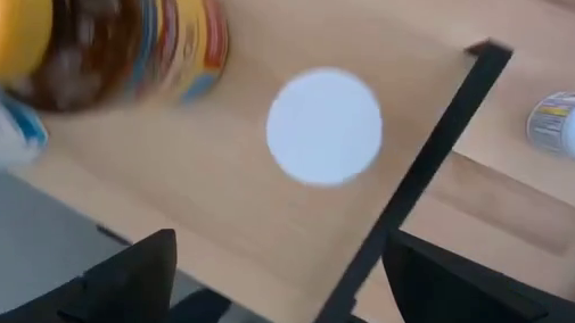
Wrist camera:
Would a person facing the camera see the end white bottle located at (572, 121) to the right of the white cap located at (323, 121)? no
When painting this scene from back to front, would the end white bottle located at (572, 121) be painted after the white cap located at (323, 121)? no
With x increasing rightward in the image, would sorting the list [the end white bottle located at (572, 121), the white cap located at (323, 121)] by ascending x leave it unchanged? no
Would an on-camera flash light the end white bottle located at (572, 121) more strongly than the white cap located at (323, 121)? no
